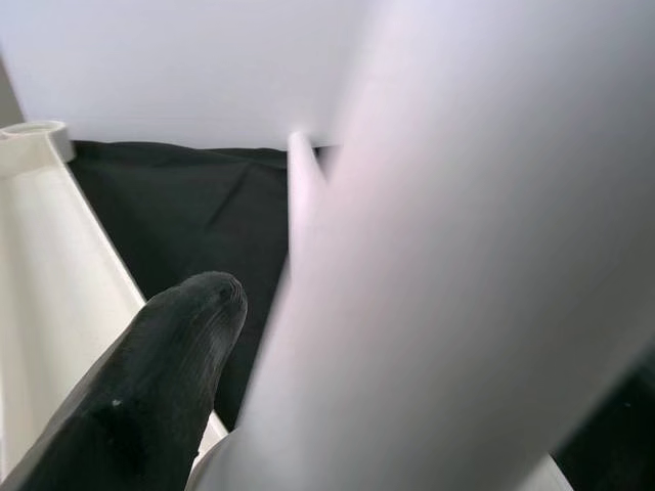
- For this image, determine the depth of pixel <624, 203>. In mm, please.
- roughly 82 mm
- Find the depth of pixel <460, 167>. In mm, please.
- roughly 93 mm
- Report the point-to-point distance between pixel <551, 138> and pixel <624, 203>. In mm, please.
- roughly 19 mm
